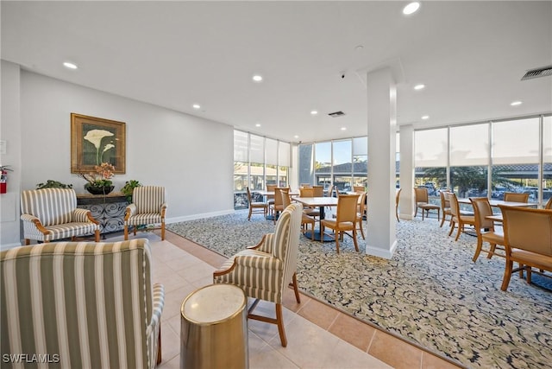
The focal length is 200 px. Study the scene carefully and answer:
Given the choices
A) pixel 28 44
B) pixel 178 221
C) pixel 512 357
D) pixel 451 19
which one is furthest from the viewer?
pixel 178 221

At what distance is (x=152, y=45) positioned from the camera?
8.59 ft

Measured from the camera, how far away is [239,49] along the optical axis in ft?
8.77

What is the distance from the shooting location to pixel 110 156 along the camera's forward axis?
417 cm

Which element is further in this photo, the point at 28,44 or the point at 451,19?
the point at 28,44

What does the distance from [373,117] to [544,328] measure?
2763mm

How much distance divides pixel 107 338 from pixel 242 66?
11.0 feet

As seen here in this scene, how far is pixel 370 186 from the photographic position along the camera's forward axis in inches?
126

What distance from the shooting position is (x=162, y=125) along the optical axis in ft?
16.3

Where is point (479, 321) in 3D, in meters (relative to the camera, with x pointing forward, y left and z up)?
(1.77, -1.81, -1.21)

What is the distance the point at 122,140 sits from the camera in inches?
169

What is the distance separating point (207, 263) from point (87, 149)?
3433 millimetres

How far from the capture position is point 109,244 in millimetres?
753

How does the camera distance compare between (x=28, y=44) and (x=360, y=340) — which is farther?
(x=28, y=44)

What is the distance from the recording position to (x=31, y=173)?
3.38m

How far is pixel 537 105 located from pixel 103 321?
791 centimetres

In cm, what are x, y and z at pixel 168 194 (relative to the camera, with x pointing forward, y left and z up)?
(510, 275, -26)

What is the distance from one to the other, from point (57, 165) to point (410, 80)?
6.48 meters

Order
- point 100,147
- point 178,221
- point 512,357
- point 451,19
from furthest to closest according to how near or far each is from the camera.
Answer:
point 178,221 → point 100,147 → point 451,19 → point 512,357

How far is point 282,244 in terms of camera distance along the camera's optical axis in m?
1.54

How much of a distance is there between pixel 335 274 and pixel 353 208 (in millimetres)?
1233

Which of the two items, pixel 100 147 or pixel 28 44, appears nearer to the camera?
pixel 28 44

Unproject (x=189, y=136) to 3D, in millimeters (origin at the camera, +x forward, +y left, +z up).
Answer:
(5488, 2388, 1330)
